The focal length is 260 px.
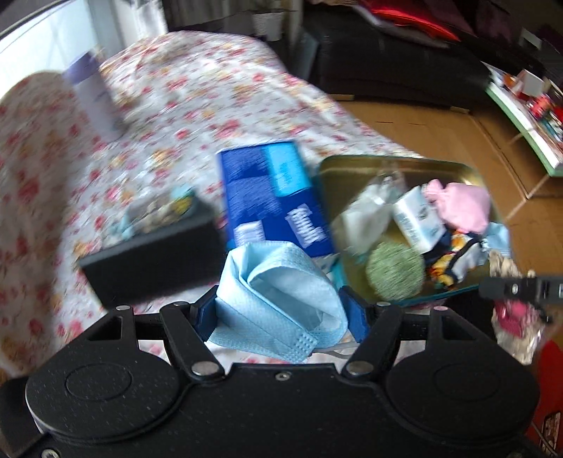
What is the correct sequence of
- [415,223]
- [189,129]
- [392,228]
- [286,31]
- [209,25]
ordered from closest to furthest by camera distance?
1. [415,223]
2. [392,228]
3. [189,129]
4. [209,25]
5. [286,31]

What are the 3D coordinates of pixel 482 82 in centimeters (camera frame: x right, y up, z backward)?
(104.9, 77.4, -91.7)

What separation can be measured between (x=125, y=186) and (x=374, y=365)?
397mm

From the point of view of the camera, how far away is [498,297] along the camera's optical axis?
12.8cm

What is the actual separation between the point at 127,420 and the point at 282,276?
92 mm

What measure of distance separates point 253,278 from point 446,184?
383 millimetres

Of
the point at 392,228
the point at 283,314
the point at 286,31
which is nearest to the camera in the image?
the point at 283,314

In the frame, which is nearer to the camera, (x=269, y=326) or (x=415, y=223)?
(x=269, y=326)

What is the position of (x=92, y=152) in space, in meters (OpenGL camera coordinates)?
(-0.361, 0.145, -0.383)

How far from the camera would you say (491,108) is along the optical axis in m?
1.213

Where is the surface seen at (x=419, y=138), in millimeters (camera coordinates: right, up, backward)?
(599, 399, -994)

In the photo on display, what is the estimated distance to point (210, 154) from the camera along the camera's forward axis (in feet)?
1.206

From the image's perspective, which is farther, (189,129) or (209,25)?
(209,25)

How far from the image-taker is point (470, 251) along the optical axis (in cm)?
26.3

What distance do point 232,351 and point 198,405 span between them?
0.205m

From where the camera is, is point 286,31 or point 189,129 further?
point 286,31

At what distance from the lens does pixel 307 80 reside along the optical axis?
3.260 feet

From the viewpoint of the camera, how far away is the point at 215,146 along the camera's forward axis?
37.6 cm

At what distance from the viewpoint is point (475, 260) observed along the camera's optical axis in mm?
266

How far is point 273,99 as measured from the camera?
1.447 ft

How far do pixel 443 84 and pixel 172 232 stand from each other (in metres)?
1.352

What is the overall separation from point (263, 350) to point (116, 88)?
65.2 centimetres

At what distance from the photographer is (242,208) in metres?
0.248
